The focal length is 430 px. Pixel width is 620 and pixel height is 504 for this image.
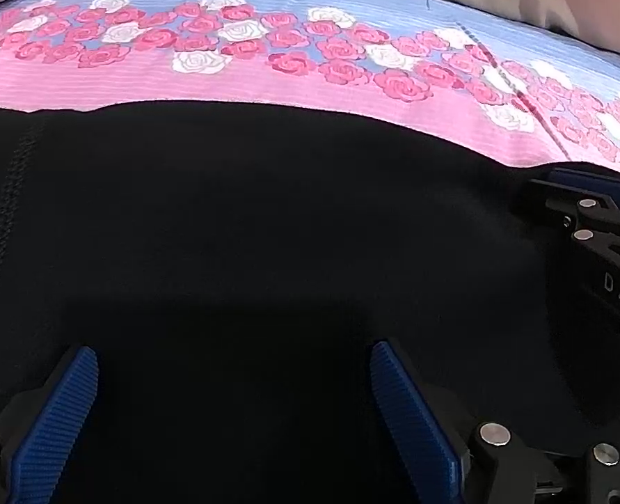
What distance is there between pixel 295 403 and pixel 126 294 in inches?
2.26

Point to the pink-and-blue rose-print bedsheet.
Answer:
[303, 97]

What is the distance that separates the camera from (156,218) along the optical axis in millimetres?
128

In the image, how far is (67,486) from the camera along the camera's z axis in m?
0.087

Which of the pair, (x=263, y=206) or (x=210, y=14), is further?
(x=210, y=14)

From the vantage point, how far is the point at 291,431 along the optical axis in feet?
0.355

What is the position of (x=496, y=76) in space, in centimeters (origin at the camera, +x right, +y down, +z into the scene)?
(14.2, -12.5, 27.7)

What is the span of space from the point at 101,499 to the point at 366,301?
0.095m

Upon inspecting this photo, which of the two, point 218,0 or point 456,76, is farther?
point 218,0

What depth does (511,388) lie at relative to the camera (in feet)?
0.405

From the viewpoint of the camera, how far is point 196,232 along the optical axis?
12.9 centimetres

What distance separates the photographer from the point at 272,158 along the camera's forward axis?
14.5 centimetres

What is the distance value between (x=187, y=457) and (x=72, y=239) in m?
0.075

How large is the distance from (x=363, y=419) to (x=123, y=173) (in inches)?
4.20

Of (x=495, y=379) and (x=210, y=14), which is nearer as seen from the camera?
(x=495, y=379)

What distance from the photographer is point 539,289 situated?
14.6cm

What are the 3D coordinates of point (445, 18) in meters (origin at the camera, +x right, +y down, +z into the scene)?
(0.128, -0.202, 0.330)

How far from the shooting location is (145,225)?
12.6 cm
